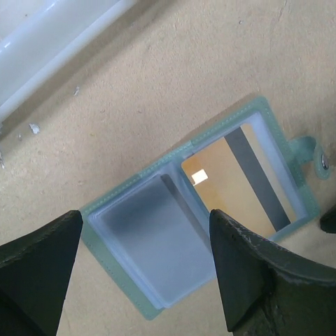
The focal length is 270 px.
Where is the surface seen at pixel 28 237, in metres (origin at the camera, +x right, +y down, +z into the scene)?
(-0.051, 0.026, 0.098)

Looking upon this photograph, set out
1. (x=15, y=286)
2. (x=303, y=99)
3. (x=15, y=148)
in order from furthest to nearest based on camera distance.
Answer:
(x=303, y=99), (x=15, y=148), (x=15, y=286)

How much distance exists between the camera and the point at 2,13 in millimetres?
157

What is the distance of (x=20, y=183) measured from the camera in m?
0.18

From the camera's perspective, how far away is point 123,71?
6.93 inches

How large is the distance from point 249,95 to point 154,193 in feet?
0.31

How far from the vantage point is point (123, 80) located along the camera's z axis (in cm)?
17.7

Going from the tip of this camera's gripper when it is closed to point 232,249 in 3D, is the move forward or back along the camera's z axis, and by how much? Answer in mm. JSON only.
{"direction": "back", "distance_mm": 43}

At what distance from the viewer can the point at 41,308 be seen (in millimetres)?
94

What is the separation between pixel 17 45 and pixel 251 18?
0.475 ft

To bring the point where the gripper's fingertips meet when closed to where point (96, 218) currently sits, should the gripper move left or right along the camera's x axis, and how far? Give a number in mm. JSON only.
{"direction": "left", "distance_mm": 38}

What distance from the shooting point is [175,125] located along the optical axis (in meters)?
0.19

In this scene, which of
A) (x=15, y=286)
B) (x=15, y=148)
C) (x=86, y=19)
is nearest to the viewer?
(x=15, y=286)

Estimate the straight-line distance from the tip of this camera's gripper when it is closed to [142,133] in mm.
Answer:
63

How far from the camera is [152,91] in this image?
0.595 feet

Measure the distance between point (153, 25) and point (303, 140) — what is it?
5.31 inches

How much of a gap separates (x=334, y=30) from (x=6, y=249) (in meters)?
0.23

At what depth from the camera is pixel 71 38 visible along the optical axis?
0.450 ft

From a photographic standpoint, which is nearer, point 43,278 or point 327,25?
point 43,278

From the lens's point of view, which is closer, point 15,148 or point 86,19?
point 86,19

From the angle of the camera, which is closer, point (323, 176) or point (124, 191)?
point (124, 191)

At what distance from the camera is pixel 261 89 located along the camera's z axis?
0.631 ft

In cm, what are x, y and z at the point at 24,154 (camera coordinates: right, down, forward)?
(-9.5, -0.9, 17.7)

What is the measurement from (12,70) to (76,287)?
0.15 meters

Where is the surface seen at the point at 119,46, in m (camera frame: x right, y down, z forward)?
(-0.031, -0.077, 0.173)

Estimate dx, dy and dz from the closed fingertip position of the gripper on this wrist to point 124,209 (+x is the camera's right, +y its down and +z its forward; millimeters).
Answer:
(-18, 4, 46)

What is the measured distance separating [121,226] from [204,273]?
7.4cm
